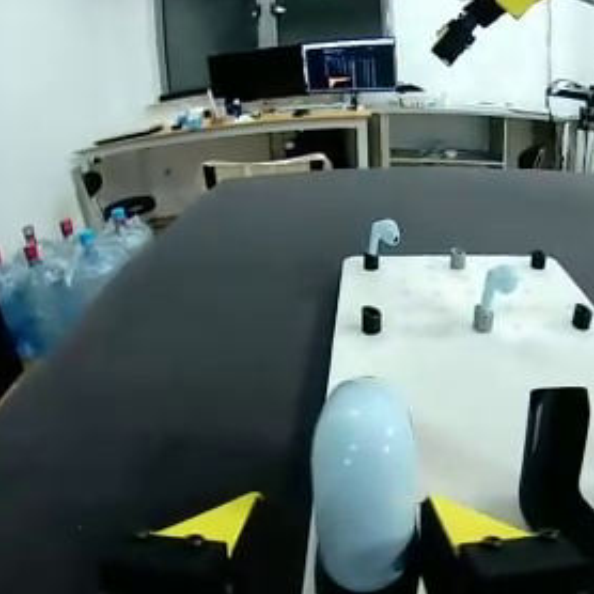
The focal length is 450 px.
the pale blue earbud case width estimate - 24 mm
the pale blue earbud case depth (from camera) - 91 mm
